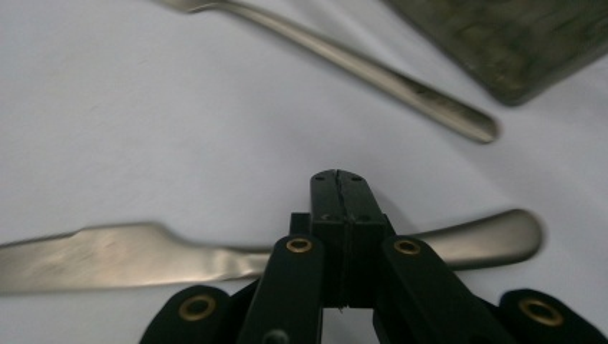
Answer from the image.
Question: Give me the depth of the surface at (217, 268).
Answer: 0.106 metres

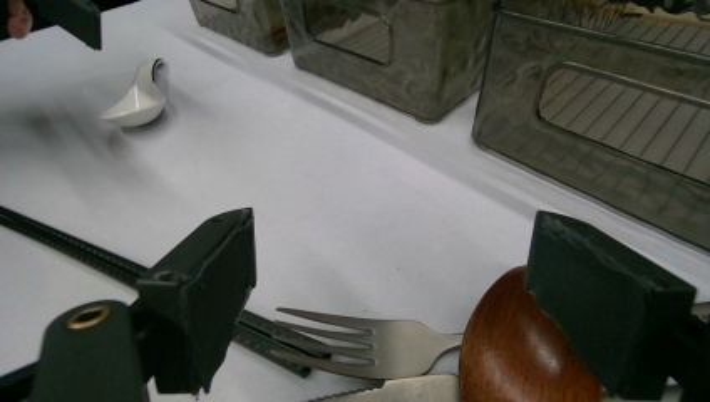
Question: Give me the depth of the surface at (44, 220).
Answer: 0.212 metres

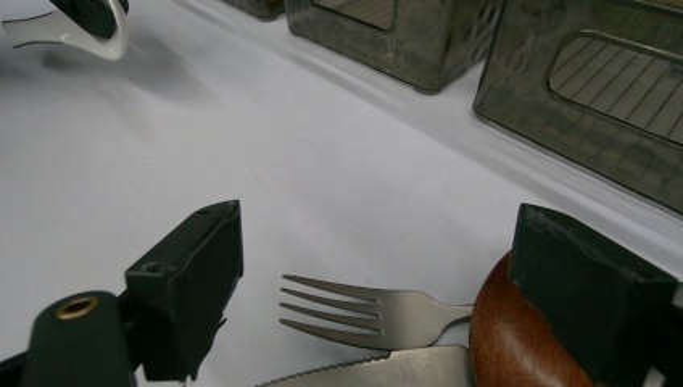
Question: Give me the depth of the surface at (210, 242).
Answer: 0.073 metres

